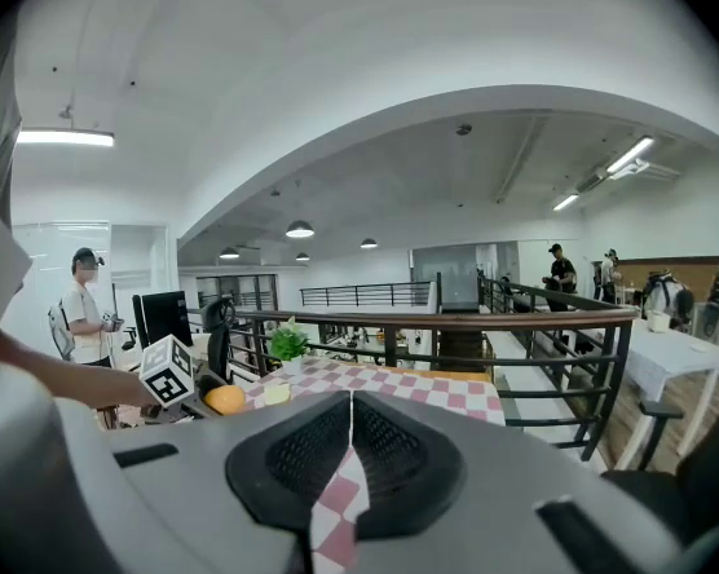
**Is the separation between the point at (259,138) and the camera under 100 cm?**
No

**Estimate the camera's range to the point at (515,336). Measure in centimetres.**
That's 271.0 cm.

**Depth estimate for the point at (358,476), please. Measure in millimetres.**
Around 341 mm.

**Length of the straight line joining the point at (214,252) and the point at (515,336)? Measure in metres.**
Around 7.336 m.

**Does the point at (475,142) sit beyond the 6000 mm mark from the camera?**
No

